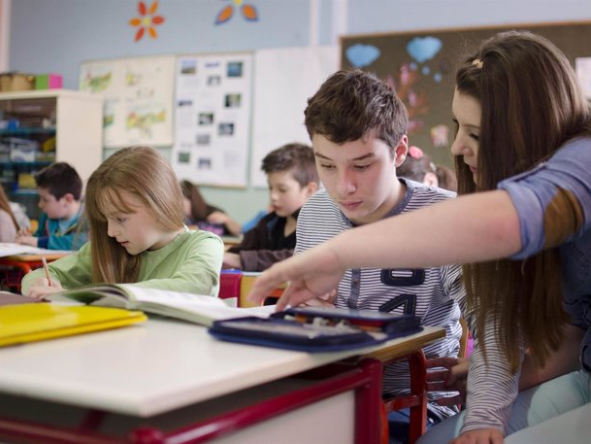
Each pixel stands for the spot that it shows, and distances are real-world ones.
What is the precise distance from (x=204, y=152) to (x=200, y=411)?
5.07 metres

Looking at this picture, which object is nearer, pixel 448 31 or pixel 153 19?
pixel 448 31

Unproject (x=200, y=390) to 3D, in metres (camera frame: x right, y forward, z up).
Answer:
(-0.09, 0.69, -0.15)

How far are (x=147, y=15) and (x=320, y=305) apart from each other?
520 cm

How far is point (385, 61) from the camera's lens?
500 centimetres

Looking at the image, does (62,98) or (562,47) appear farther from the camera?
(62,98)

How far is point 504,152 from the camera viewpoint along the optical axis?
111 centimetres

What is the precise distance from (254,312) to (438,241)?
426mm

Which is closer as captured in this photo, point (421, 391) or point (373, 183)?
point (421, 391)

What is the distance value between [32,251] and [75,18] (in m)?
3.78

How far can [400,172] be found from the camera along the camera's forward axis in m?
2.73

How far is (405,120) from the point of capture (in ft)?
5.64

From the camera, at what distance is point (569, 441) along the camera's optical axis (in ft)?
3.54

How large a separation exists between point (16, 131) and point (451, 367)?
5.95 metres

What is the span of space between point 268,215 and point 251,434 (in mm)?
2836

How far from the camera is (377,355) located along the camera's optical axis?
1.04 metres

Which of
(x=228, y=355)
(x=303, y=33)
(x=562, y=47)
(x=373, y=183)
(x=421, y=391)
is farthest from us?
(x=303, y=33)

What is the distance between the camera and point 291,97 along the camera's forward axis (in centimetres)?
542

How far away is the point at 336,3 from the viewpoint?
5291mm

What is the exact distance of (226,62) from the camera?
5.71 metres

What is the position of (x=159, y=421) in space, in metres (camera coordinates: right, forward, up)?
(-0.14, 0.77, -0.20)

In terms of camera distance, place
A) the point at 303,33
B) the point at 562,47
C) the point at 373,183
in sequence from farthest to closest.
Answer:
the point at 303,33
the point at 562,47
the point at 373,183

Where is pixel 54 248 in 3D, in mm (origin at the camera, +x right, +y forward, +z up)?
(-1254, 3929, -137)
